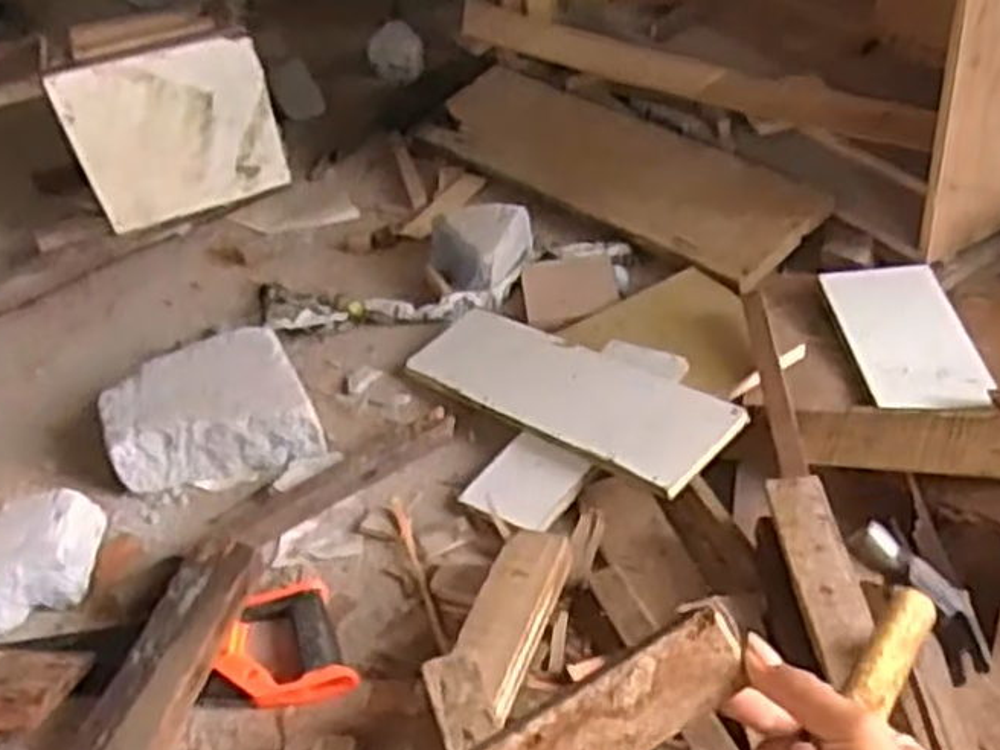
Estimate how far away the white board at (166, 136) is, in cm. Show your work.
Endpoints: (75, 157), (271, 103)
Physical size ~ 27.3 cm
Size in the image = sqrt((271 - 75)**2 + (157 - 103)**2) = 203 px
Focal length ~ 1090 px
Distance = focal length * physical size / size in the image = 1090 * 27.3 / 203 = 146.6 cm
